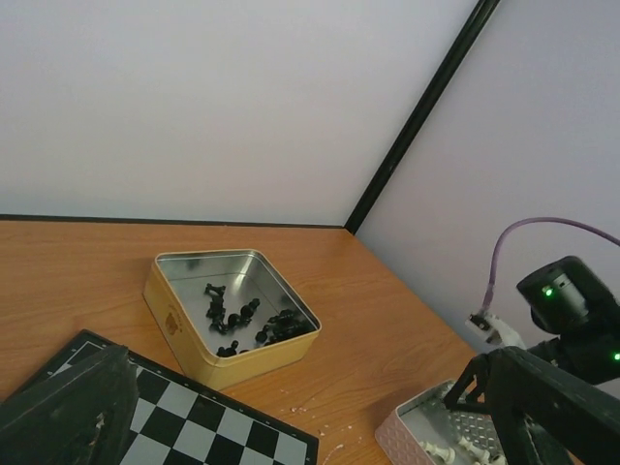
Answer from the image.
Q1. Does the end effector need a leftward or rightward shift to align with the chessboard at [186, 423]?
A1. Left, that's it.

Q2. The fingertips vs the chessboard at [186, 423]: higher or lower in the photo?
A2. The fingertips are higher in the photo.

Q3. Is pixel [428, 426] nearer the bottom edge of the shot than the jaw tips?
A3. Yes.

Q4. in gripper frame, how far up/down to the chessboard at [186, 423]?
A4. The gripper should go 25 centimetres down.

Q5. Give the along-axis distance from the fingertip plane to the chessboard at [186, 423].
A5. About 18 centimetres, forward only.

